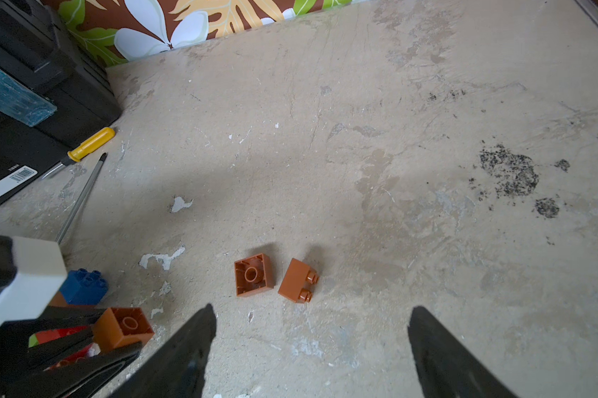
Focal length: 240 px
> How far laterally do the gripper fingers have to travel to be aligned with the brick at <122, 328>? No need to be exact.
It's 16 centimeters to the left.
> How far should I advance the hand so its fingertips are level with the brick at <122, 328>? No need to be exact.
Roughly 6 centimeters.
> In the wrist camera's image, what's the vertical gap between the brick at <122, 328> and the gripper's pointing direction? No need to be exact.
Looks like 10 centimeters down.
